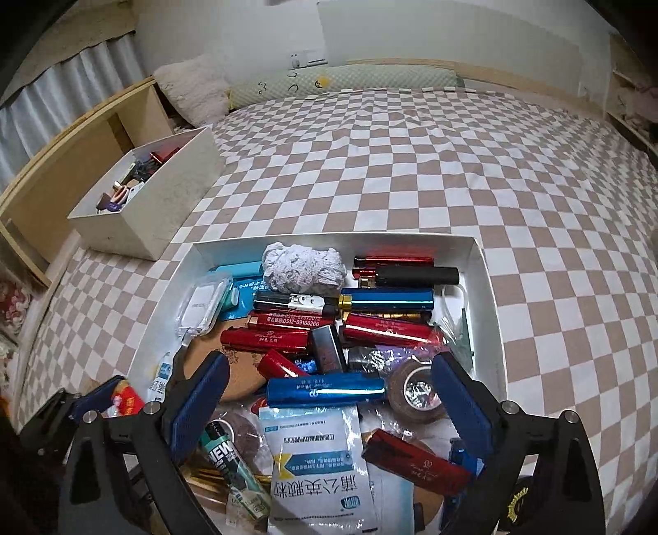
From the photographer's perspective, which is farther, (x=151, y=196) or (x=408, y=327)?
(x=151, y=196)

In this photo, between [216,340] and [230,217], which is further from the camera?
[230,217]

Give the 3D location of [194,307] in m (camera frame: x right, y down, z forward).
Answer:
(-0.150, 0.026, 0.250)

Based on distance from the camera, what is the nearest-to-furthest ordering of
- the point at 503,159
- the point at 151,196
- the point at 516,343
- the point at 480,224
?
the point at 516,343
the point at 480,224
the point at 151,196
the point at 503,159

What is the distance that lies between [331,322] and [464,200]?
243 millimetres

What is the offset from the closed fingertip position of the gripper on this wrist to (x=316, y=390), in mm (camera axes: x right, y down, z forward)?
(-11, 34, 28)

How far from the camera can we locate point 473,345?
184mm

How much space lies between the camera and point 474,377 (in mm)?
171

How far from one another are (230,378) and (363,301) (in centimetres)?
12.9

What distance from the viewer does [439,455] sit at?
14.1cm

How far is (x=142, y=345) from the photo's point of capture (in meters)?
0.201

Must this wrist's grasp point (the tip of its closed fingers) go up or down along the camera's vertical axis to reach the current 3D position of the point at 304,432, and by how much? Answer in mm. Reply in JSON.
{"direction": "down", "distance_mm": 59}

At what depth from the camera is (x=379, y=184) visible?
1.126ft

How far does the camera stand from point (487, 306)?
172 mm

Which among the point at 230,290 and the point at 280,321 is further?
the point at 230,290

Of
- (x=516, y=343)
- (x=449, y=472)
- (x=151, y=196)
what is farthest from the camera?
(x=151, y=196)

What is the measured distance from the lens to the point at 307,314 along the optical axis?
22.6 centimetres

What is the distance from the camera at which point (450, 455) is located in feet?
0.449

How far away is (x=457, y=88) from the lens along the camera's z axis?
0.583m

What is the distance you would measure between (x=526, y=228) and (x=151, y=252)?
0.551 meters

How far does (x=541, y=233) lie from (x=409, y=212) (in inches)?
7.34

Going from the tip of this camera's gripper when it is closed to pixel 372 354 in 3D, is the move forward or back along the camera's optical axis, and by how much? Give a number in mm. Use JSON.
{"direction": "forward", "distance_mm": 51}

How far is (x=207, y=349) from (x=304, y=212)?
0.216m

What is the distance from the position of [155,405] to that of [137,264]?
0.403 meters

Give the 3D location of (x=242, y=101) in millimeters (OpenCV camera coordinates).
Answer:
(-349, -712, 766)

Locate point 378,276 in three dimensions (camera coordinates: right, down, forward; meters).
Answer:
(0.043, -0.006, 0.226)

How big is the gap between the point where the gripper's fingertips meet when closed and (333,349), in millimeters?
62
